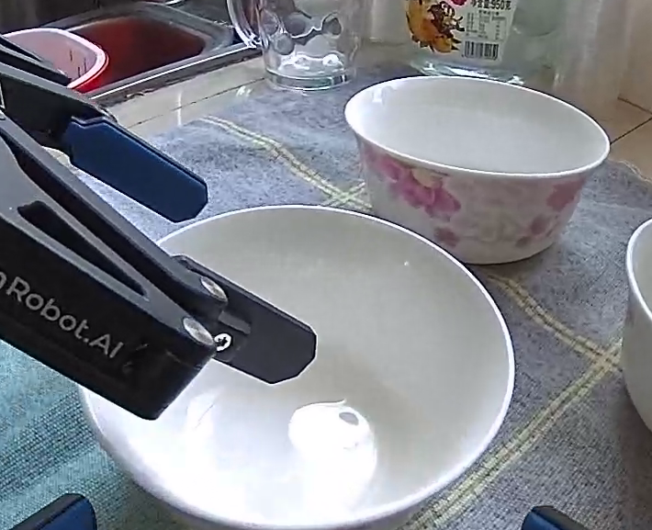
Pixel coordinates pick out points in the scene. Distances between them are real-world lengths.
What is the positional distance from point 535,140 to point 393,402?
16.8 cm

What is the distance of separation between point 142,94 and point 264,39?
0.087m

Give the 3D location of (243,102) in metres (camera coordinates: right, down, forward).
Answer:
(-0.050, -0.100, 0.410)

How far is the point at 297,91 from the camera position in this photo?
0.424 metres

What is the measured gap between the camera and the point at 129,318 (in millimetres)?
115

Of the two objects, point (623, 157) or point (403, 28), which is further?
point (403, 28)

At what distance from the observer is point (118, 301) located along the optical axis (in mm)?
112

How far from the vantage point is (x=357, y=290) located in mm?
208

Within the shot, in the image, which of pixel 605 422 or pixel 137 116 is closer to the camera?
pixel 605 422

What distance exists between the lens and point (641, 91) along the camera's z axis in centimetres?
44.6

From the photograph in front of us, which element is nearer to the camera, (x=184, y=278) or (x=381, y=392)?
(x=184, y=278)

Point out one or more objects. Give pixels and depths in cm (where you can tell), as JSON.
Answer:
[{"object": "sink", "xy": [113, 22], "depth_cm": 60.0}, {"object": "floral bowl", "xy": [480, 160]}]

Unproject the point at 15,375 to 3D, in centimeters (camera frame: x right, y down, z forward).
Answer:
(-11.2, 3.8, 22.7)

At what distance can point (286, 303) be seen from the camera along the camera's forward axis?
210 millimetres

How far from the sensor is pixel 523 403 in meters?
0.225

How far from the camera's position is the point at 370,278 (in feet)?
0.678

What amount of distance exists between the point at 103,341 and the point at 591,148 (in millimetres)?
230

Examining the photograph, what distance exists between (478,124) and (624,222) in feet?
0.279
